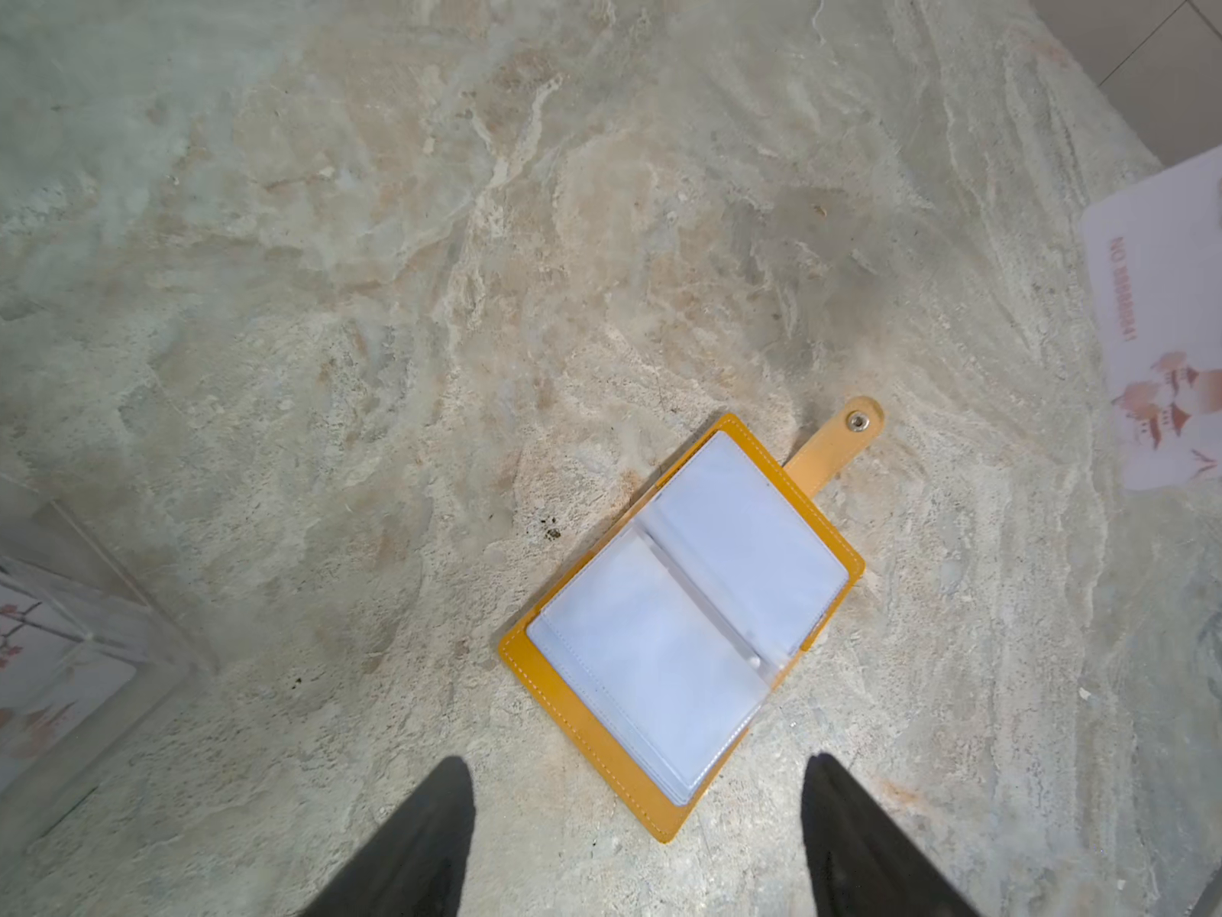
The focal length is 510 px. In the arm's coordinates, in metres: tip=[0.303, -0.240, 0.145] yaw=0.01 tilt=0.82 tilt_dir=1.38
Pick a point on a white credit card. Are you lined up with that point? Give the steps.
White credit card: at (1198, 262)
Spot straight below the gripper: (564, 728)
Error right in the picture ≈ 0.126 m
Error up in the picture ≈ 0.101 m
Picture right, in the arm's axes = (cos(yaw), sin(yaw)) = (cos(0.01), sin(0.01)) = (1.000, 0.010)
Picture up, in the arm's axes = (-sin(yaw), cos(yaw)) = (-0.010, 1.000)
Move = error right × picture right + error up × picture up = 0.126 × (1.000, 0.010) + 0.101 × (-0.010, 1.000) = (0.125, 0.102) m
Target = tip + move = (0.303, -0.240) + (0.125, 0.102) = (0.428, -0.138) m
Length of the move = √(0.125² + 0.102²) = 0.161 m
Lined up (within 0.02 m)? 0.161 ≥ 0.02, so no
